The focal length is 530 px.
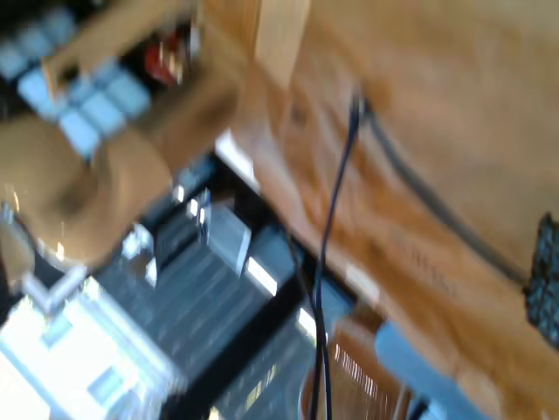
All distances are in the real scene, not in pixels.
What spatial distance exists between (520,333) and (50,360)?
3338 millimetres

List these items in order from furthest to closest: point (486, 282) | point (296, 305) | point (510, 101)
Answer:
point (296, 305) → point (486, 282) → point (510, 101)

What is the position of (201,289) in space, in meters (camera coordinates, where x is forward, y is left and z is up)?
(3.497, 0.501, -0.498)

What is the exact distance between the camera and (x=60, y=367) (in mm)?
3313

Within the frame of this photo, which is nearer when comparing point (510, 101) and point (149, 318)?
point (510, 101)

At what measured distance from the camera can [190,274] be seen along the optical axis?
350.6cm

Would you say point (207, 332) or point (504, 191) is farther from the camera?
point (207, 332)

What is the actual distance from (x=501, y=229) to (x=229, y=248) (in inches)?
79.07

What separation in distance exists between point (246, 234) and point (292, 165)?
1.691 metres

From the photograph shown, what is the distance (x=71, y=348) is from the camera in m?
3.340

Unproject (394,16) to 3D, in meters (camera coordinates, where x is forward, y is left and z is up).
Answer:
(0.372, -0.081, 0.136)

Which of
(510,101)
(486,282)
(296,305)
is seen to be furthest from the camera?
(296,305)

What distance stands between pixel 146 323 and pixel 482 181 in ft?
10.615

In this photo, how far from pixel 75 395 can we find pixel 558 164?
345.2 cm

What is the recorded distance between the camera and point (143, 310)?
11.249 ft

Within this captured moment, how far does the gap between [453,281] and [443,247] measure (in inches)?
1.63

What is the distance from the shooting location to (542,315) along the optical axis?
127mm

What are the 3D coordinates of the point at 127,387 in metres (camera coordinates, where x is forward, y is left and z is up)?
(3.340, 0.937, -1.081)

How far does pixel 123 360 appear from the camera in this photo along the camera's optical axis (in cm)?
336.8

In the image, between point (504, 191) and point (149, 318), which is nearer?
point (504, 191)

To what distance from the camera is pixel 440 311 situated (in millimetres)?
584

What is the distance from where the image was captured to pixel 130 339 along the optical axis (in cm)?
339.0

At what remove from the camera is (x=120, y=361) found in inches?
132.40
